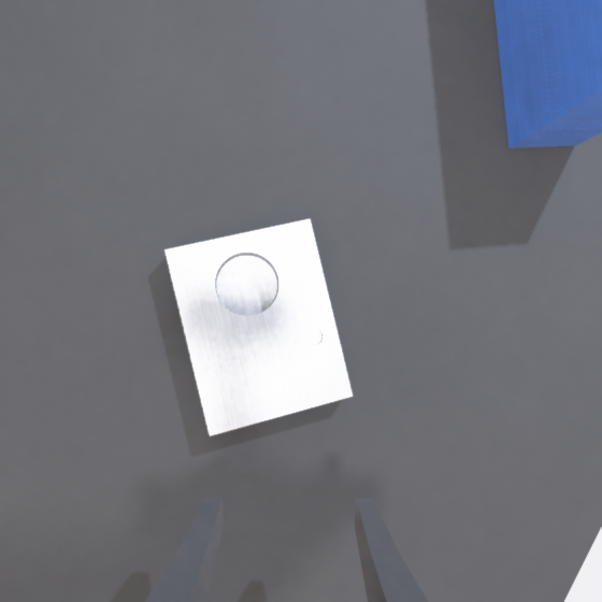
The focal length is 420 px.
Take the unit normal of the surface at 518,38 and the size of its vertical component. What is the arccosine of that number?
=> Approximately 90°
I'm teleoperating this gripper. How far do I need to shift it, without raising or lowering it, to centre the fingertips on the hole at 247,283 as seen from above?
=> Approximately 9.7cm
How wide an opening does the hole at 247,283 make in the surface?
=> Approximately 3.2cm
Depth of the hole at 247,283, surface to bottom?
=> Approximately 1.3cm
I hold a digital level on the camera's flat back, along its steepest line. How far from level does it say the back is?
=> Approximately 8°
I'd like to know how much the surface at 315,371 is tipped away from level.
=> Approximately 0°
